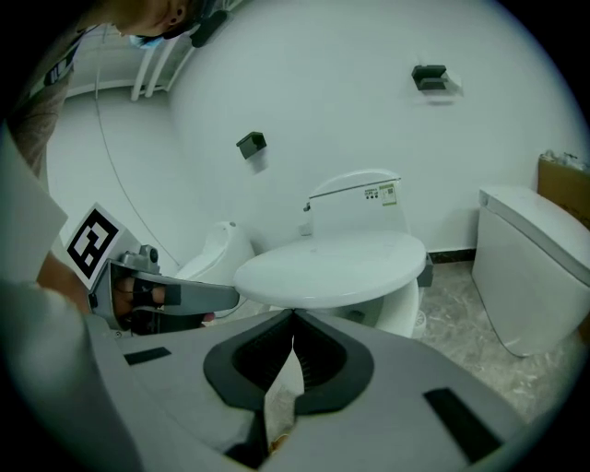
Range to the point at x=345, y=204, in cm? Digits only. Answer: 51.5
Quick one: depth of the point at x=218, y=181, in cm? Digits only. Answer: 121.2
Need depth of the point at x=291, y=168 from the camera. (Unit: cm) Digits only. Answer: 86.0
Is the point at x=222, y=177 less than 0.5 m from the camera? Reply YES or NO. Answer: NO
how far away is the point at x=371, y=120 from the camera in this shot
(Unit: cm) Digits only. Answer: 53.8
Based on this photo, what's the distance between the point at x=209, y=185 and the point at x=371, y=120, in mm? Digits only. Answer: 1509
